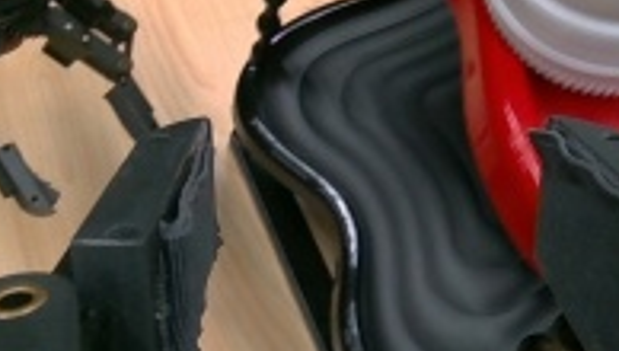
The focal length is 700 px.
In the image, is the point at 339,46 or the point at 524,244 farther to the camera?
the point at 339,46

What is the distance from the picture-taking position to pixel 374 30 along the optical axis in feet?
1.560

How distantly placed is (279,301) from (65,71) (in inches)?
10.14

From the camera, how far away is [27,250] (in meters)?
0.489

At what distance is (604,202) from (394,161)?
1.187ft

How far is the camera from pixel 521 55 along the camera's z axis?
0.217 m

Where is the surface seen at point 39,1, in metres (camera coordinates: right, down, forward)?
(-0.131, -0.085, 0.332)

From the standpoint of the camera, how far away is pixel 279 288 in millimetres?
508

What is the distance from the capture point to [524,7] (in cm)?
19.2

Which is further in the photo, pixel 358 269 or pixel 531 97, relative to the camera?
pixel 358 269

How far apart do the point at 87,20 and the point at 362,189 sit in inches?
7.48

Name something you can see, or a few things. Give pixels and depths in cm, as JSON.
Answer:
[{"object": "black wavy shelf", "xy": [394, 170], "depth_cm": 44.1}]

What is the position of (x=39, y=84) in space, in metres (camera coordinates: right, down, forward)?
(-0.217, -0.074, 0.556)

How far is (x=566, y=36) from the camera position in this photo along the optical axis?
0.189 meters

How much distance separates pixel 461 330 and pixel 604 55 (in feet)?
0.778

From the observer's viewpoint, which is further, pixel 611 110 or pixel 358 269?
pixel 358 269

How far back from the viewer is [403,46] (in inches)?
18.40

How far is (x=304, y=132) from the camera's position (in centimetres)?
45.5
